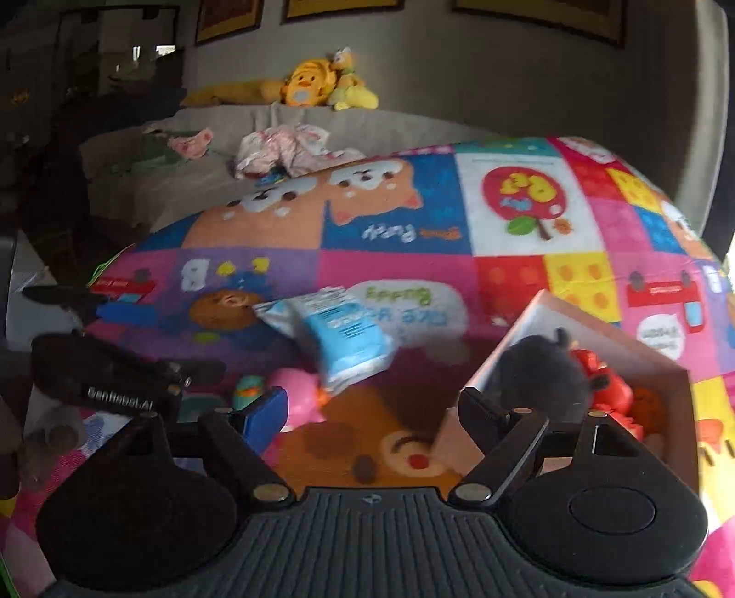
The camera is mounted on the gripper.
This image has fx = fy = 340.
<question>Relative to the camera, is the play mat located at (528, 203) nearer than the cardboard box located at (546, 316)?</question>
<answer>no</answer>
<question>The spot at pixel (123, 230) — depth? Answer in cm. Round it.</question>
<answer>Around 120 cm.</answer>
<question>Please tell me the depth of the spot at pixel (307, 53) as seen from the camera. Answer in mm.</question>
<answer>Approximately 1345 mm.</answer>
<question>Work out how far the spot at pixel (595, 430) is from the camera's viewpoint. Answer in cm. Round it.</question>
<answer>The spot at pixel (595, 430) sits about 7 cm away.</answer>
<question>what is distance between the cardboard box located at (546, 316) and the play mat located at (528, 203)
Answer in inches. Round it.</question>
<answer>About 8 in apart.</answer>
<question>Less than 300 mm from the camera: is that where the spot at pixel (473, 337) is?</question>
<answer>no</answer>
